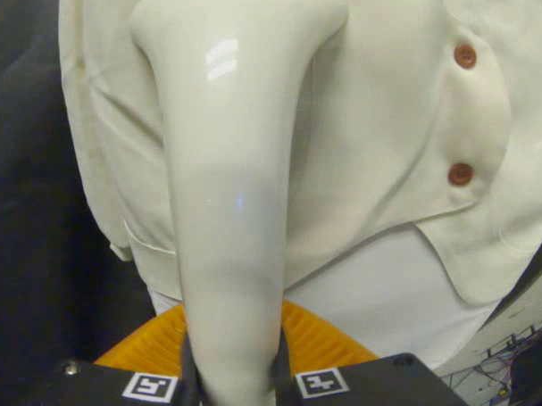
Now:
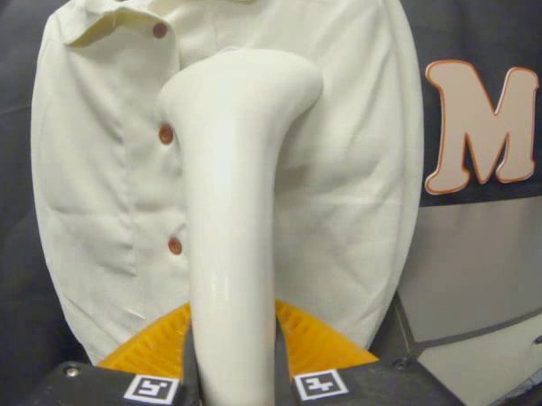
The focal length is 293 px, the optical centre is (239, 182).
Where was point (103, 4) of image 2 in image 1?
out of view
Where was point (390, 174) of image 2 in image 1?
moved
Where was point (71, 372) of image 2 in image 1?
on the gripper
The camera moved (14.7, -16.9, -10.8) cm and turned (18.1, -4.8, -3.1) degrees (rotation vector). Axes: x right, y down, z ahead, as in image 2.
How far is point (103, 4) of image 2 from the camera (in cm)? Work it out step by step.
Same point in image 1: out of view, so can't triangulate
Depth by eye ≈ 20.0 cm
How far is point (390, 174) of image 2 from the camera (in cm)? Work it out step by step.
Same point in image 1: it moved, so can't triangulate
Depth by eye ≈ 18.2 cm
